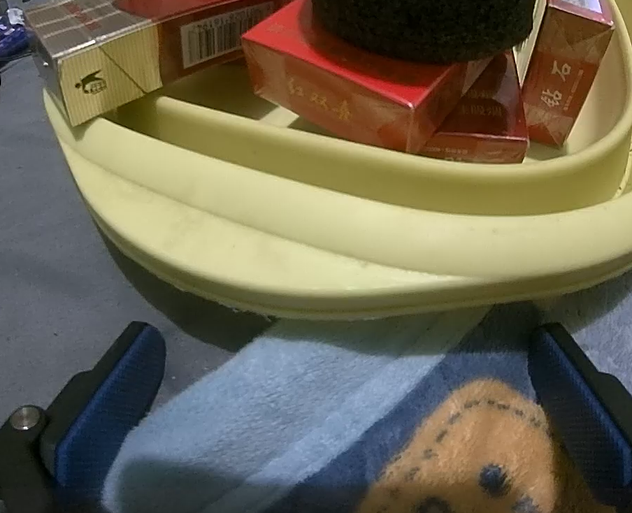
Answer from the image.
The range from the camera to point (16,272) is 13 centimetres.
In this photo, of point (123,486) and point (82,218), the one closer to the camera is point (123,486).
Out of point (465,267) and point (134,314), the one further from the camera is point (134,314).
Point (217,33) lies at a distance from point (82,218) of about 8 centimetres.
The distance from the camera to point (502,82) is 11 centimetres.
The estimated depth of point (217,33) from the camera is 10 centimetres.
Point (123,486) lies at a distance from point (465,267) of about 9 centimetres.
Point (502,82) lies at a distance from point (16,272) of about 18 centimetres.
